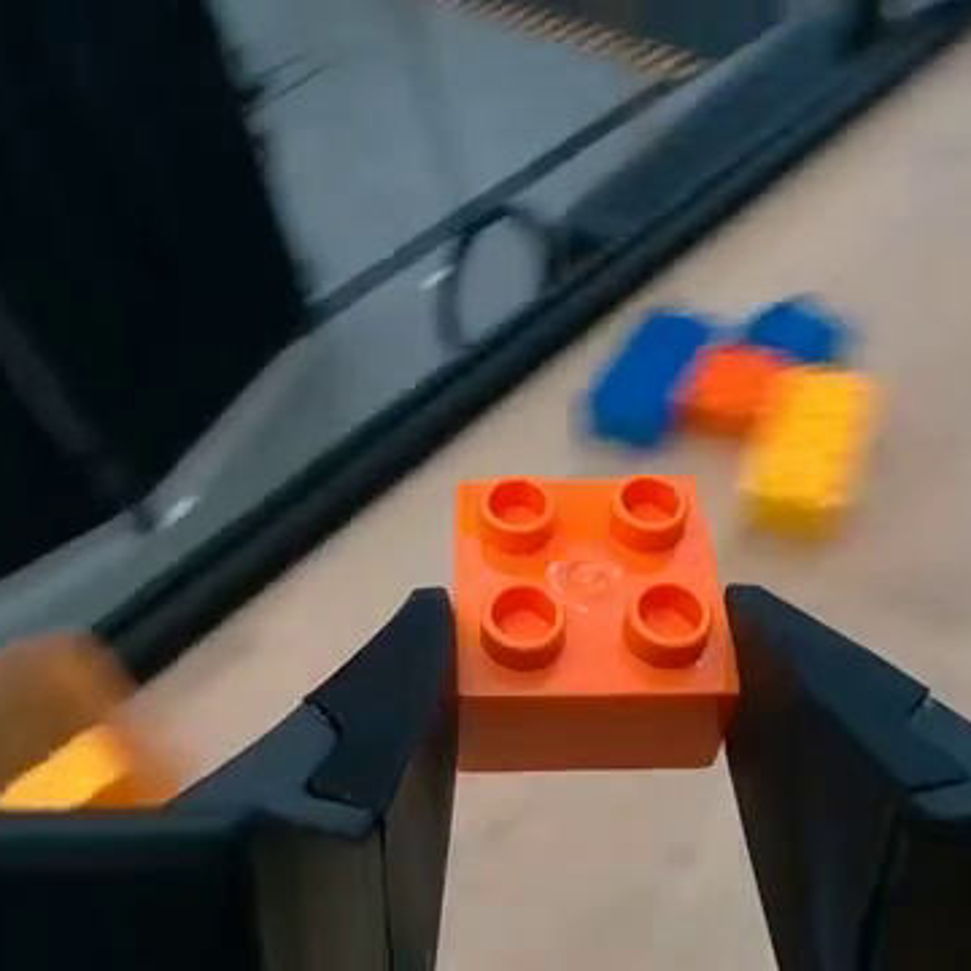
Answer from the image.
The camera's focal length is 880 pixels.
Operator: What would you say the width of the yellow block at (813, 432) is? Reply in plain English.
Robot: Just about 3.8 centimetres.
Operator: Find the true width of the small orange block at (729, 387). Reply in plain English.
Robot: The small orange block at (729, 387): about 3.3 centimetres.
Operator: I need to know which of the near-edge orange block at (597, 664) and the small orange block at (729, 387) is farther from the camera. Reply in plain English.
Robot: The small orange block is deeper.
